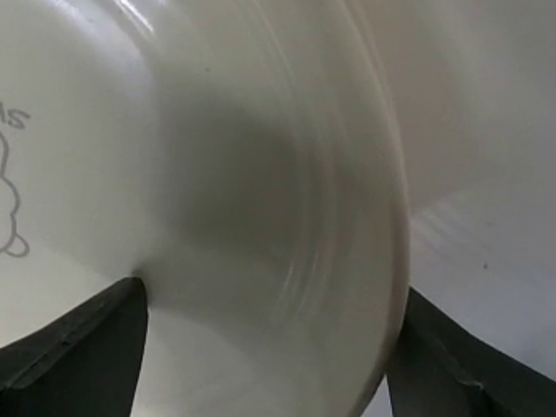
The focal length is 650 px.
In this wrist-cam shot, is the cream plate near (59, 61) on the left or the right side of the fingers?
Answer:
Should be left.
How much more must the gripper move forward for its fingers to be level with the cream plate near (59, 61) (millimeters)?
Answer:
The cream plate near (59, 61): 18 millimeters.
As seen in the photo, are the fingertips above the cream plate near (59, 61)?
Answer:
No.
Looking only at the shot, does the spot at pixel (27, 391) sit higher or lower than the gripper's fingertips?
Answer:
In the shot, the spot at pixel (27, 391) appears lower than the gripper's fingertips.
